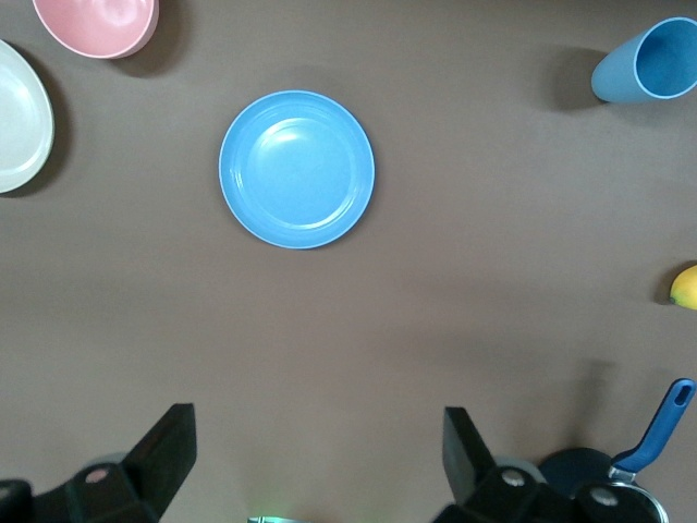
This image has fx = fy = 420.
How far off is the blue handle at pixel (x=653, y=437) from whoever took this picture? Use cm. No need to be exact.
Maybe 53cm.
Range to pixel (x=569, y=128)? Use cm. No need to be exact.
55cm, roughly.
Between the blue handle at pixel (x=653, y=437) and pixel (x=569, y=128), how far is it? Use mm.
I'd say 413mm.
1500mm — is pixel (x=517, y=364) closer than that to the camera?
Yes
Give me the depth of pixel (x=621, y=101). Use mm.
I'd say 515mm.
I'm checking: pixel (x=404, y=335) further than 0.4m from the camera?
Yes
